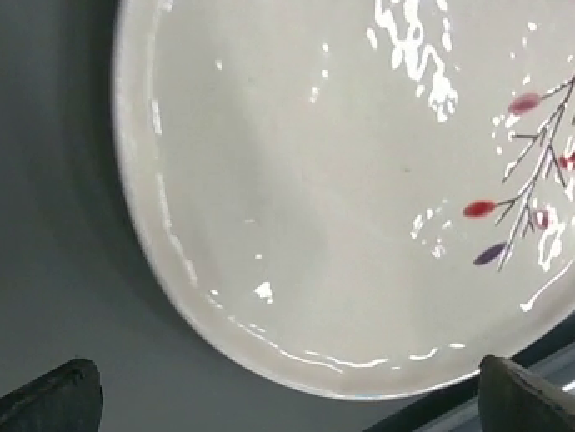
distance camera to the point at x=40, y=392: 12 centimetres
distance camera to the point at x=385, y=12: 18 centimetres
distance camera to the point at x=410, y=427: 28 centimetres
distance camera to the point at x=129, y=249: 19 centimetres
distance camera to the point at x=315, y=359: 22 centimetres
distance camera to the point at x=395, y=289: 22 centimetres
